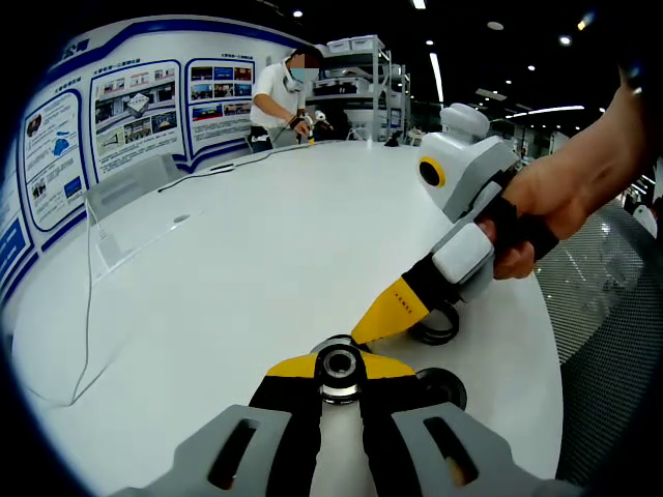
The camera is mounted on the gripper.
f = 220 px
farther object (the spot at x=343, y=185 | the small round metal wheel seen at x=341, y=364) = the spot at x=343, y=185
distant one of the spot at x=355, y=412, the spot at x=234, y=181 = the spot at x=234, y=181
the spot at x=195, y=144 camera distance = 1652 mm
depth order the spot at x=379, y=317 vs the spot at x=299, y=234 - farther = the spot at x=299, y=234
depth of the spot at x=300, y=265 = 233 mm
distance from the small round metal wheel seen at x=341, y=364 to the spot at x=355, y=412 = 34 mm
